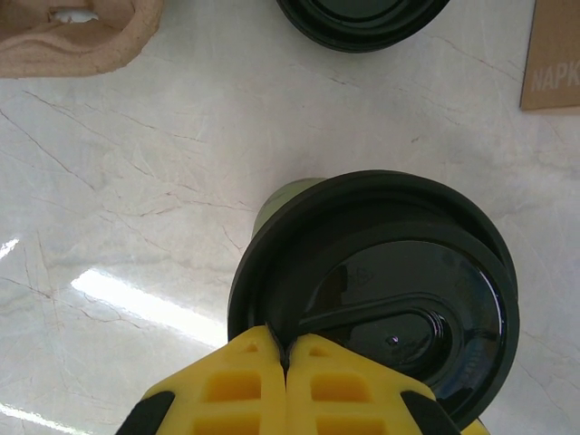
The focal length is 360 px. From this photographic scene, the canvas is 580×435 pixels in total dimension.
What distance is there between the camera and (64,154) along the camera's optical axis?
0.595ft

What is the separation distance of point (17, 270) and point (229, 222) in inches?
4.61

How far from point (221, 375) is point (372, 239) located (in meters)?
0.045

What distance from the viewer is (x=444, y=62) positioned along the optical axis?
198mm

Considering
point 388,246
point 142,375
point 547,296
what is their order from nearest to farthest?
point 388,246 < point 142,375 < point 547,296

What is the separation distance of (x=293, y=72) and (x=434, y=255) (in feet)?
0.444

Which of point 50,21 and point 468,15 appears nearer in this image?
point 50,21

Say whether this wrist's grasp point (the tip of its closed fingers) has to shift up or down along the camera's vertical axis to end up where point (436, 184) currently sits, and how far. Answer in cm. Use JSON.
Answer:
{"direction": "up", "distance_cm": 4.4}

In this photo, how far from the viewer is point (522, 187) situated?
0.223 metres

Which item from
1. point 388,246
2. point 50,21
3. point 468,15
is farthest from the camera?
point 468,15

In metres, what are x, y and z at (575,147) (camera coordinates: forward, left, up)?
(0.222, -0.184, 0.045)

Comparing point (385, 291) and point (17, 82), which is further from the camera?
point (17, 82)

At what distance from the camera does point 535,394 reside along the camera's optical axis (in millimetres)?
265

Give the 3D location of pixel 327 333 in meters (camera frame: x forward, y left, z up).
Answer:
(0.093, -0.011, -0.030)

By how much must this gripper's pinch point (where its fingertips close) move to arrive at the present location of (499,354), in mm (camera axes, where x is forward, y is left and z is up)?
(8, -61, -4)

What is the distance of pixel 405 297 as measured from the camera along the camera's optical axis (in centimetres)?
9.3

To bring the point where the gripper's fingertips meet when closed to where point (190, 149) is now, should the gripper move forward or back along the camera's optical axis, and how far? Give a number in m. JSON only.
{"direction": "forward", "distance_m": 0.097}

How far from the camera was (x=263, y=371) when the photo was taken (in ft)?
0.233

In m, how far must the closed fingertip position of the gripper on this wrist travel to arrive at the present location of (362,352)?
0.022

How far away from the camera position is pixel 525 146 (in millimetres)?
217

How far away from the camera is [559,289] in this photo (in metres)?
0.246

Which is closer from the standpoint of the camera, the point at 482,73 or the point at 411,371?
the point at 411,371

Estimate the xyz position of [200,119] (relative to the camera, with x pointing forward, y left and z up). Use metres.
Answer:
(0.187, 0.044, 0.052)

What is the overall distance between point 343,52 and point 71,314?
204 mm

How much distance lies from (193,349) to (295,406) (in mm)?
173

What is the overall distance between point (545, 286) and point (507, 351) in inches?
7.29

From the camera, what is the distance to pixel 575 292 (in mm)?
248
